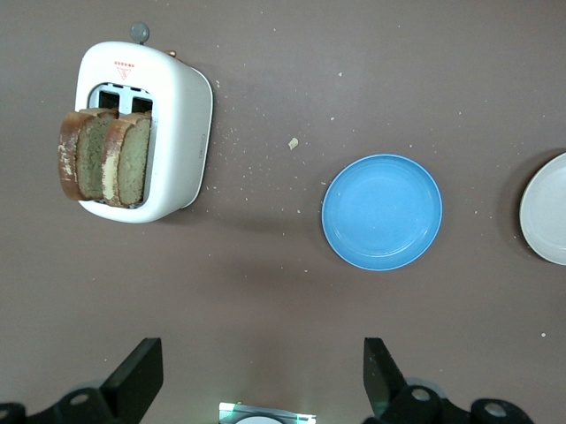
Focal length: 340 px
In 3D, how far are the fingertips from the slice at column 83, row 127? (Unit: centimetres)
32.5
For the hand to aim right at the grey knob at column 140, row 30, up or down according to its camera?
up
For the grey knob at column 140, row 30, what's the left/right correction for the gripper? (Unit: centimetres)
left: 16.7
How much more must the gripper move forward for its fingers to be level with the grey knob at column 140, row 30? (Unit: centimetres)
27.2
